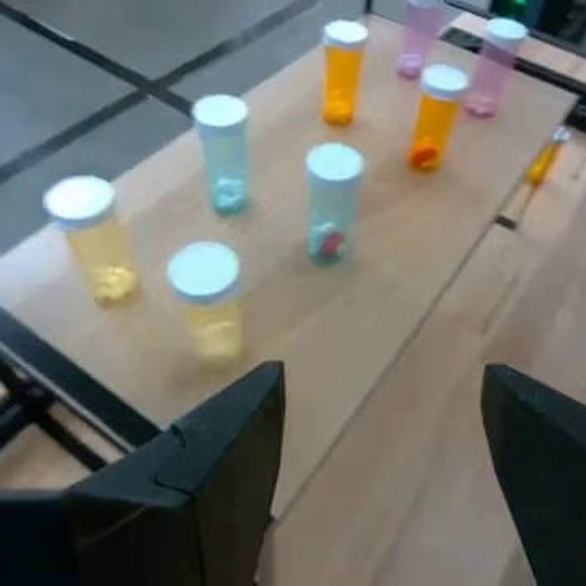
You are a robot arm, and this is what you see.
The yellow bottle @ column 78, row 197 is roughly 2.4 cm across.
Edge to edge, the white cap @ column 202, row 274 spans 2.7 cm.
Of the white cap @ column 202, row 274 and the pink bottle @ column 507, row 33, the more distant from the viewpoint is the pink bottle.
Measured from the camera, the yellow bottle @ column 78, row 197 is 21.5 cm away.
Going straight from the pink bottle @ column 507, row 33 to the white cap @ column 202, row 274 covers 27.1 cm.
